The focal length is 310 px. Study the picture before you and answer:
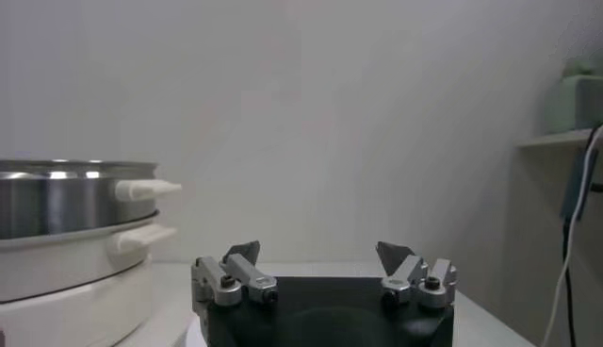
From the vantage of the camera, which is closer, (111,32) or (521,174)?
(111,32)

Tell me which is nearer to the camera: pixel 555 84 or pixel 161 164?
pixel 161 164

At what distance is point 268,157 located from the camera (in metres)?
0.721

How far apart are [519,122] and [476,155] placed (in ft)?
0.471

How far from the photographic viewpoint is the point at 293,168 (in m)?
0.728

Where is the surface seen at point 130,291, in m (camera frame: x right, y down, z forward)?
(-0.216, 0.145, 0.379)

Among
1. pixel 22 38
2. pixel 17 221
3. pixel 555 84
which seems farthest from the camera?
pixel 555 84

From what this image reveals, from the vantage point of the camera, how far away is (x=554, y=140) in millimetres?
687

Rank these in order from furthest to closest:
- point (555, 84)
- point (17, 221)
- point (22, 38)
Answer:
1. point (555, 84)
2. point (22, 38)
3. point (17, 221)

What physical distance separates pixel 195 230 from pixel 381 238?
0.442 metres

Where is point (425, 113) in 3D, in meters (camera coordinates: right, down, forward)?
(0.295, -0.150, 0.753)

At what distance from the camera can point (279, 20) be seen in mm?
714

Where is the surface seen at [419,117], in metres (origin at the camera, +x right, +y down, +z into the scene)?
(0.280, -0.140, 0.752)

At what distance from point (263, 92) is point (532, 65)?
682mm

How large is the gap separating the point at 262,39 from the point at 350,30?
0.208 meters

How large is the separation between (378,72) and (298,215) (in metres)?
0.392

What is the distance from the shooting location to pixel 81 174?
317 millimetres

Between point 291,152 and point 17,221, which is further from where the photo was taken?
point 291,152

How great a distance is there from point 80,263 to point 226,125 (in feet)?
1.458

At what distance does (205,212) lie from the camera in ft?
2.339

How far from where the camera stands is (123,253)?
1.144 ft

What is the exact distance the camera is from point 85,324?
327mm

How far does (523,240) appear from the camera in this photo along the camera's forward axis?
0.793 meters
